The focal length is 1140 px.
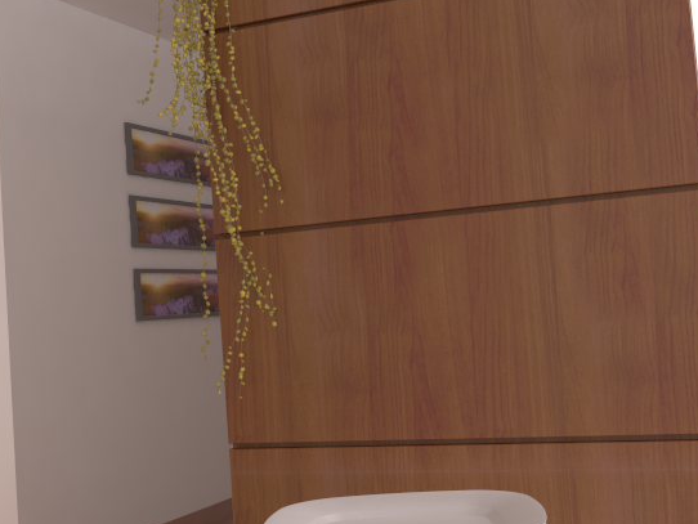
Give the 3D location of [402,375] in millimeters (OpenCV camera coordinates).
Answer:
(94, 201, 2050)

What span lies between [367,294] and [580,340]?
1.26 feet

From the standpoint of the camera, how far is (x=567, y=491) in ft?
6.37

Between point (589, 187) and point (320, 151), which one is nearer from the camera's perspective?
point (589, 187)

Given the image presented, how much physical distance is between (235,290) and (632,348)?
2.42 feet

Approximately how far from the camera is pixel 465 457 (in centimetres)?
201

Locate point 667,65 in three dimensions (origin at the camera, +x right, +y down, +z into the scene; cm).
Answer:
(52, -32, 189)

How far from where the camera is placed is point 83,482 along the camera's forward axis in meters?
4.85

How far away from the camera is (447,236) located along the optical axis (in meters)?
2.02

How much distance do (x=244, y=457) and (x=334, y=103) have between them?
686mm

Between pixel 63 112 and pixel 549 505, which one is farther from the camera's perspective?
pixel 63 112

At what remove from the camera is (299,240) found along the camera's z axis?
6.98ft

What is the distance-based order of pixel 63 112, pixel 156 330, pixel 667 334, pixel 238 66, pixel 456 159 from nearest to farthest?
pixel 667 334
pixel 456 159
pixel 238 66
pixel 63 112
pixel 156 330

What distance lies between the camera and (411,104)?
2050 mm

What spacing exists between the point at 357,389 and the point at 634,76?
73 centimetres

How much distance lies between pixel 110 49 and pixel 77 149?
0.60 metres

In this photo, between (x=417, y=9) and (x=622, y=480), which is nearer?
(x=622, y=480)

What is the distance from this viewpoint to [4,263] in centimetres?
447

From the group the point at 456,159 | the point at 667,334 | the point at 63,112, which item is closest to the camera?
the point at 667,334

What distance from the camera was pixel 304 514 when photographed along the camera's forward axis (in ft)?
3.32

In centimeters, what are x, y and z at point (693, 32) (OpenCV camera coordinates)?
(56, -37, 189)

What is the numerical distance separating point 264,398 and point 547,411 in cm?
53

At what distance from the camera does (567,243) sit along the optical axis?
1946mm
